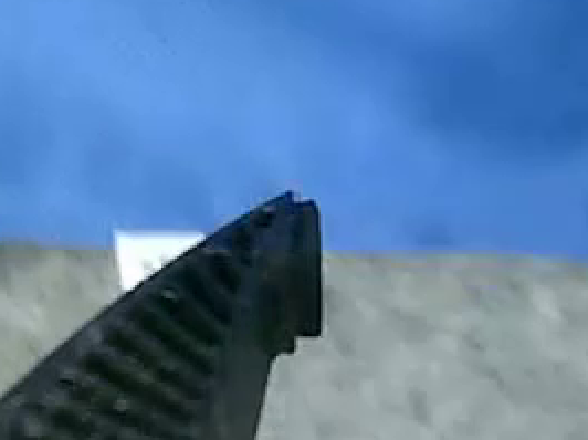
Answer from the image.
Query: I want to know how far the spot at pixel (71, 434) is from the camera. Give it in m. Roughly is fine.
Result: 0.10 metres
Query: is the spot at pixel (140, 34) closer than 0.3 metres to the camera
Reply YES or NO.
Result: YES
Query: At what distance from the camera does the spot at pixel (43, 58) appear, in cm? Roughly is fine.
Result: 17 centimetres
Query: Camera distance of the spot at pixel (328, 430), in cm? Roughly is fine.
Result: 19 centimetres
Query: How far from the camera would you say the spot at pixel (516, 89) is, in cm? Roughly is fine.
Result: 15 centimetres
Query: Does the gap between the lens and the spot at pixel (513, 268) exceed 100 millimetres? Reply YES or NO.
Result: YES
